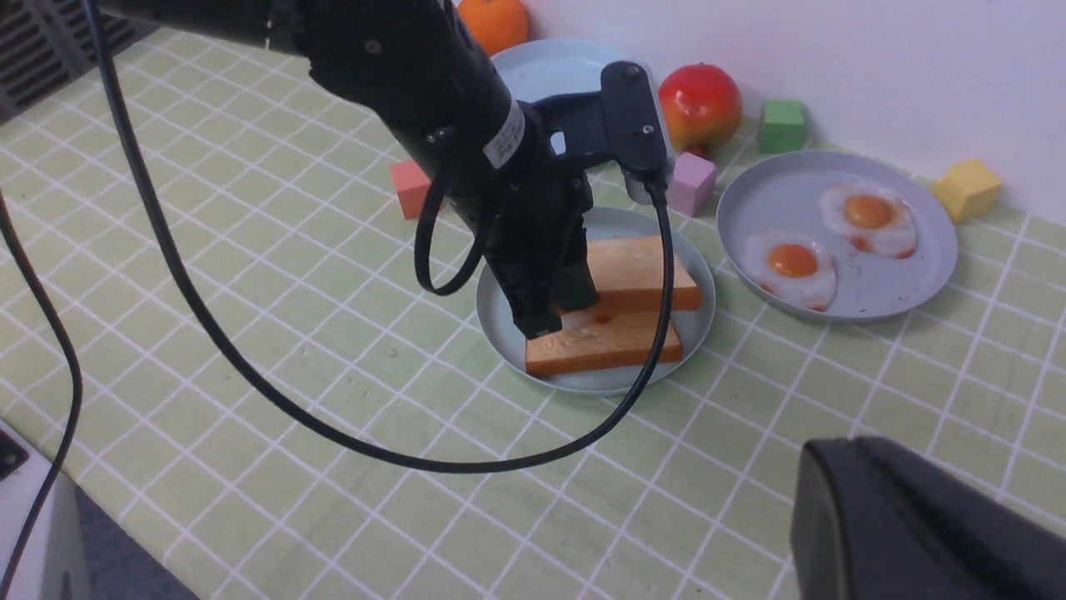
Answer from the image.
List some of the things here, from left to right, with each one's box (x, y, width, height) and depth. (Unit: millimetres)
1. bread slice: [526, 309, 158, 69]; 542 mm
2. bread slice: [587, 236, 115, 77]; 560 mm
3. red apple: [659, 63, 84, 92]; 648 mm
4. purple block: [667, 152, 49, 65]; 631 mm
5. gray plate: [716, 151, 242, 171]; 662 mm
6. fried egg: [742, 230, 95, 82]; 600 mm
7. green block: [759, 100, 47, 54]; 675 mm
8. fried egg: [819, 182, 98, 77]; 626 mm
9. yellow block: [933, 159, 70, 63]; 609 mm

